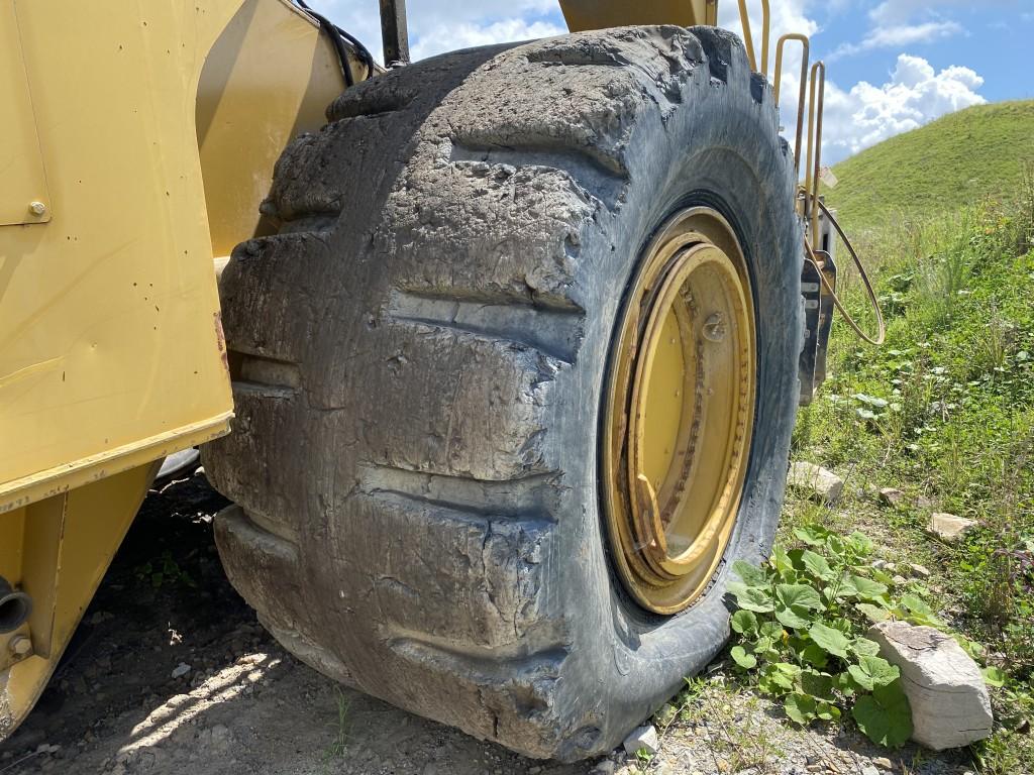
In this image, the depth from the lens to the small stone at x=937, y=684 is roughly 3.39 m.
